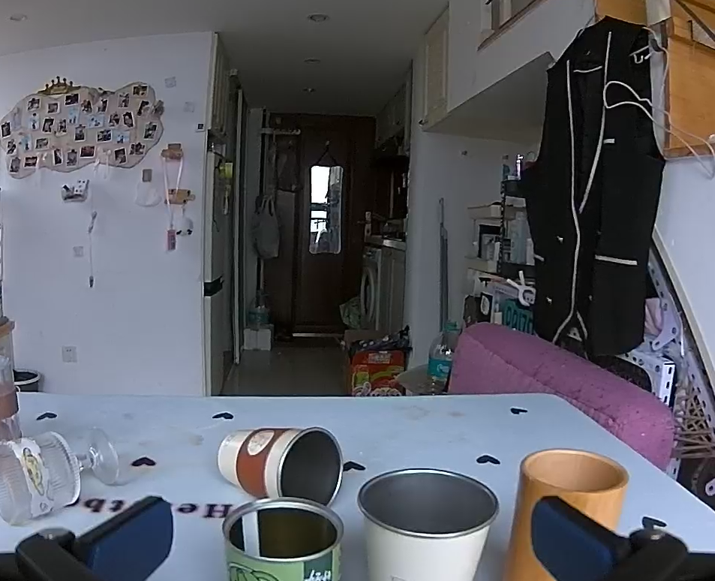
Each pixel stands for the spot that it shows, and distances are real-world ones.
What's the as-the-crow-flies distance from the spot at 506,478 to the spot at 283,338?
Approximately 4.19 m.
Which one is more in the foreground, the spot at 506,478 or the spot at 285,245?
Going with the spot at 506,478.
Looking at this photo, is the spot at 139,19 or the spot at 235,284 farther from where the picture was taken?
The spot at 235,284 sits farther back.
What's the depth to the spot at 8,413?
It's roughly 0.46 m from the lens.
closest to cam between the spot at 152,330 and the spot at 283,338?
Pretty sure it's the spot at 152,330.
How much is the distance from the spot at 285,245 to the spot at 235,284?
Roughly 0.96 m.
